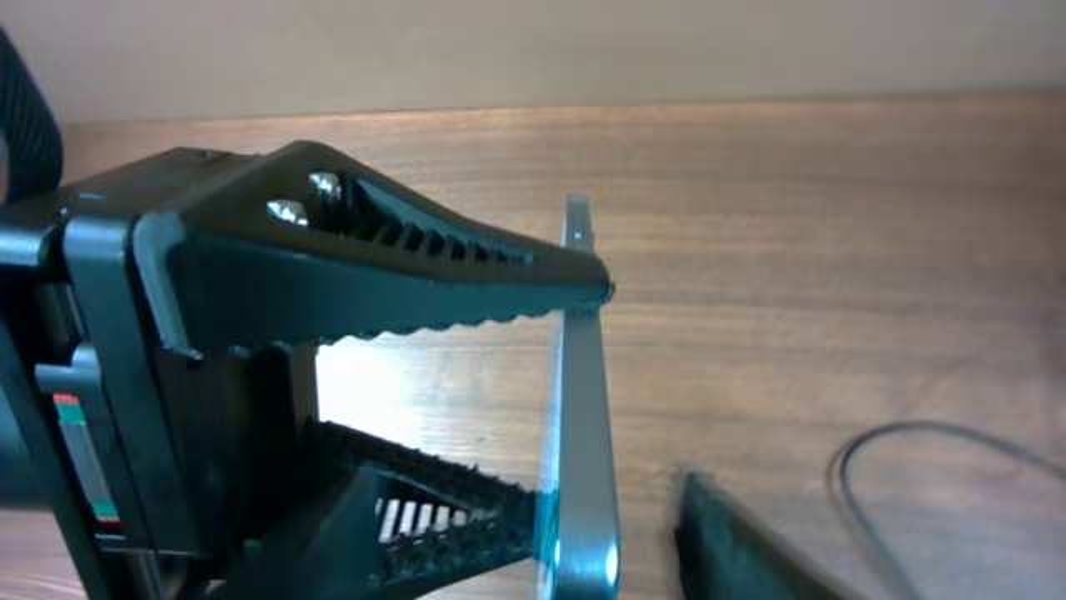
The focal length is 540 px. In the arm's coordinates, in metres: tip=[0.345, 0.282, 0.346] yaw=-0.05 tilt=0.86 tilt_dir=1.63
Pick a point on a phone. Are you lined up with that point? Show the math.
Phone: at (582, 534)
Where the gripper would land if it went straight down: (586, 533)
Error right in the image ≈ 0.010 m
Error up in the image ≈ -0.006 m
Image right, in the arm's axes = (cos(yaw), sin(yaw)) = (cos(-0.05), sin(-0.05)) = (0.999, -0.050)
Image up, in the arm's axes = (-sin(yaw), cos(yaw)) = (0.050, 0.999)
Move = error right · image right + error up · image up = 0.010 · (0.999, -0.050) + (-0.006) · (0.050, 0.999) = (0.010, -0.006) m
Target = tip + move = (0.345, 0.282) + (0.010, -0.006) = (0.355, 0.276) m
Length of the move = √(0.010² + (-0.006)²) = 0.012 m
Lined up (within 0.02 m)? 0.012 < 0.02, so yes
